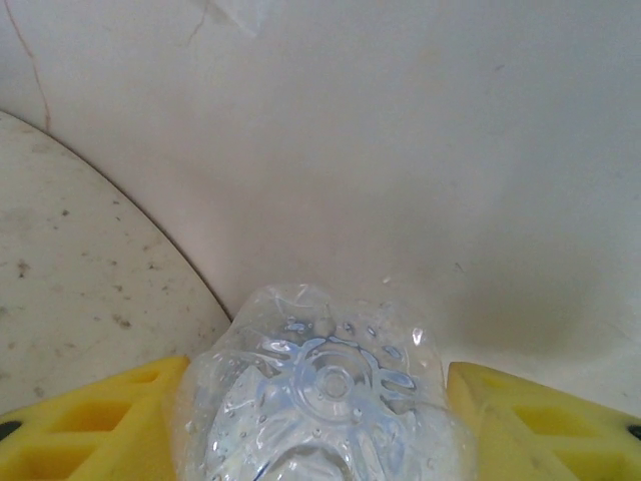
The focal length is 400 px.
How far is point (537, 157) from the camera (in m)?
0.066
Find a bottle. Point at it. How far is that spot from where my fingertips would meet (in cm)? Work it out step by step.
Where the fingertips would meet: at (324, 381), depth ≈ 9.4 cm
Bottle: at (318, 386), depth ≈ 7.9 cm
Ahead = object depth − fingertip depth = 7.9 − 9.4 = -1.5 cm
Right of the fingertips ≈ -0.1 cm
Down from the fingertips ≈ -0.5 cm
Distance = √(ahead² + right² + down²) = √((-1.5)² + (-0.1)² + (-0.5)²) = 1.6 cm
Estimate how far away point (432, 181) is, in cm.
7.8
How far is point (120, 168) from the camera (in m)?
0.124
